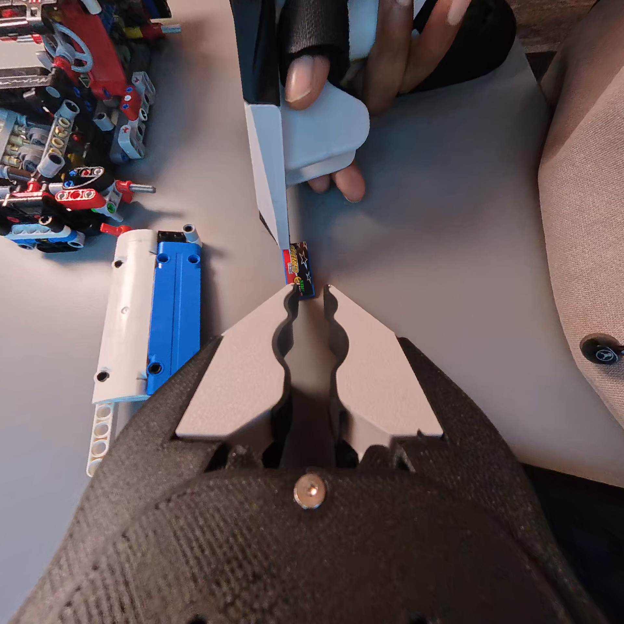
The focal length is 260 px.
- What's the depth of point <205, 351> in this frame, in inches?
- Approximately 3.5 inches.
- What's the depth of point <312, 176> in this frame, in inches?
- Approximately 6.2 inches.
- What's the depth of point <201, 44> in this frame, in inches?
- Approximately 9.0 inches.
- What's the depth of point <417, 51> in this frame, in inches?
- Approximately 5.6 inches.
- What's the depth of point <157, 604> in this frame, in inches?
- Approximately 1.5 inches.
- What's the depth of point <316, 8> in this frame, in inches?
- Approximately 3.9 inches.
